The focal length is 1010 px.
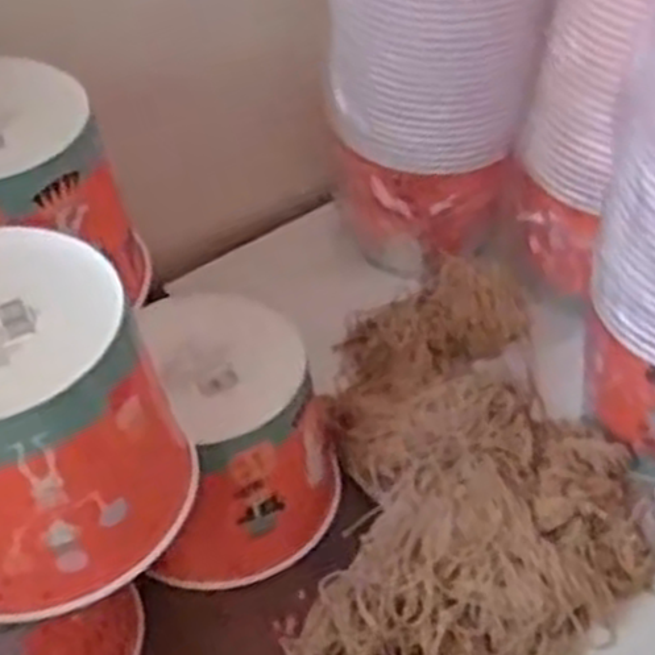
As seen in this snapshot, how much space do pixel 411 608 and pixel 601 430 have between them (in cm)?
21.7

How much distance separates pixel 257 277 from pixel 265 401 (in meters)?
0.34

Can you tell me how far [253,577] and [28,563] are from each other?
0.20 metres

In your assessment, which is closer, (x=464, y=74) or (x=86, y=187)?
(x=86, y=187)

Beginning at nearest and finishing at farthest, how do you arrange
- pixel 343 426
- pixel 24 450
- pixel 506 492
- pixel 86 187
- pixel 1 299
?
pixel 24 450 → pixel 1 299 → pixel 86 187 → pixel 506 492 → pixel 343 426

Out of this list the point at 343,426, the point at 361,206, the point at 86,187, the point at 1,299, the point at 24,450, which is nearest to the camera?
the point at 24,450

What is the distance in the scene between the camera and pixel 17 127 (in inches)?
23.81

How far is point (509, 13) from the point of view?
699mm

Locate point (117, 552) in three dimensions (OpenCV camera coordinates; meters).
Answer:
(-0.104, 0.113, 0.526)

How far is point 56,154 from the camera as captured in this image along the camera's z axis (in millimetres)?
593

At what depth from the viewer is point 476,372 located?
814 millimetres

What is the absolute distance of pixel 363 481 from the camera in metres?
0.73

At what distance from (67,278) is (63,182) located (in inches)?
4.06

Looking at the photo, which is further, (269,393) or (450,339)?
(450,339)

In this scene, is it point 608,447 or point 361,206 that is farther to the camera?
point 361,206

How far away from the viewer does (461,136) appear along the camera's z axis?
0.76 meters

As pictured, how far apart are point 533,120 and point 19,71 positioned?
367 mm

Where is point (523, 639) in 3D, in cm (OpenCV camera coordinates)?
(12.6, 20.0, 64.3)

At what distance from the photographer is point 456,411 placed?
72.3 cm

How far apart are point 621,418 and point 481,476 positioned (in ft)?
0.44

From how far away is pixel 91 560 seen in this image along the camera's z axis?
1.684 feet

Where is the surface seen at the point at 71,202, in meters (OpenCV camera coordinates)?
(-0.146, -0.073, 0.598)

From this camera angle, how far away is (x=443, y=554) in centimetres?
65.1
